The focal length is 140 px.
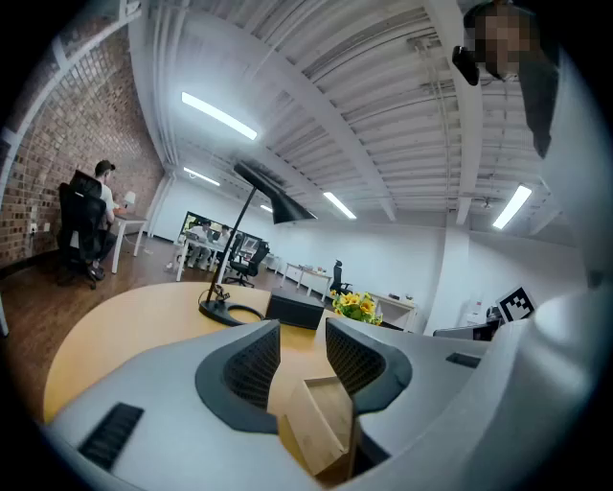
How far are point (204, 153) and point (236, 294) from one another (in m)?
4.60

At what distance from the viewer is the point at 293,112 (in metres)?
1.77

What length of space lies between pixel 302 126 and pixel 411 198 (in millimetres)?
2803

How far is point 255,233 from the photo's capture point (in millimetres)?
5465

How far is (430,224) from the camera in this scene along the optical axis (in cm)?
289.4

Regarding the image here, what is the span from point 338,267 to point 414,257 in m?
1.98

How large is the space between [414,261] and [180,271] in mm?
4778

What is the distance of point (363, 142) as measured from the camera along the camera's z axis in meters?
1.96

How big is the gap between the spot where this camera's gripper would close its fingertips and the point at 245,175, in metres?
0.45

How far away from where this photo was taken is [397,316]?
112.86 inches

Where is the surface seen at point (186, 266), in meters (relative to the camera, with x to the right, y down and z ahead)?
(-2.837, 0.521, 2.816)

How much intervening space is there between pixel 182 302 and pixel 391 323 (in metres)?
3.94

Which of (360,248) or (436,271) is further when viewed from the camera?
(360,248)

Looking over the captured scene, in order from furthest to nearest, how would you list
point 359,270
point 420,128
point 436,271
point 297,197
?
point 297,197, point 359,270, point 436,271, point 420,128

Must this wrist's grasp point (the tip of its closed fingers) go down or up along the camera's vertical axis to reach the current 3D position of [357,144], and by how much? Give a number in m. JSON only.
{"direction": "up", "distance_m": 1.634}

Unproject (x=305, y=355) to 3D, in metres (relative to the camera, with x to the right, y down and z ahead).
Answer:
(-0.004, 0.299, 0.332)

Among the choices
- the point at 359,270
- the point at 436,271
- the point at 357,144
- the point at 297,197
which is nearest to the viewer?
the point at 357,144

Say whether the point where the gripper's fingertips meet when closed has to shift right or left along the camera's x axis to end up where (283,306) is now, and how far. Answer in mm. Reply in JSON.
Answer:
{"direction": "left", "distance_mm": 91}

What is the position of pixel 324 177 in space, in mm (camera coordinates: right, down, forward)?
(431, -1621, 3338)

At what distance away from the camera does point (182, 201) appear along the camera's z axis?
4.08 m

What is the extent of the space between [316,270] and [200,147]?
15.784 feet

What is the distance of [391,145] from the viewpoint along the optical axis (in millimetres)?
1810

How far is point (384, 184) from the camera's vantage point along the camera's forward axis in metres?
2.73

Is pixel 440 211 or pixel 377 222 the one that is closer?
pixel 440 211

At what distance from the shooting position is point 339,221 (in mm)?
4876

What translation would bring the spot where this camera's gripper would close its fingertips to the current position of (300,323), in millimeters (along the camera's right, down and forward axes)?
(-31, 239, 381)

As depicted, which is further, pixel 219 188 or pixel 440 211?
pixel 219 188
